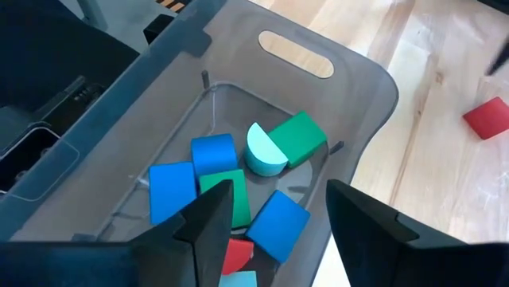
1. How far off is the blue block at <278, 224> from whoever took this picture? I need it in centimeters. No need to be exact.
17
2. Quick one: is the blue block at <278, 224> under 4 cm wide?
Yes
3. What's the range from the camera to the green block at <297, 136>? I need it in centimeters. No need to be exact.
19
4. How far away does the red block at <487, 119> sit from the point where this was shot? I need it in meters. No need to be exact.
0.24
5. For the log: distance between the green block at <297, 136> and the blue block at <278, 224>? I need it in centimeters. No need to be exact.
7
